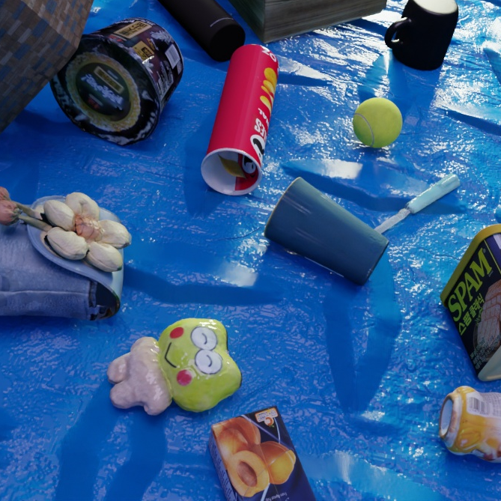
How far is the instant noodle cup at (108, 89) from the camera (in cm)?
82.8
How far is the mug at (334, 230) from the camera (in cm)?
75.0
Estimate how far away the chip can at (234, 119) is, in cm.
85.8
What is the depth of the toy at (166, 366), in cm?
62.1
